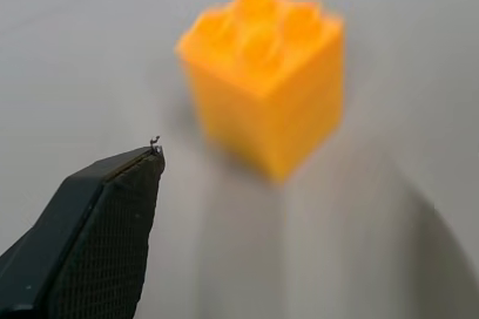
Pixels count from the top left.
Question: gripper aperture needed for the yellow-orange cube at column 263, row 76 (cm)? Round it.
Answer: I'd say 5 cm.

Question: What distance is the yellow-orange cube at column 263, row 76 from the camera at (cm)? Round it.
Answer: That's 11 cm.

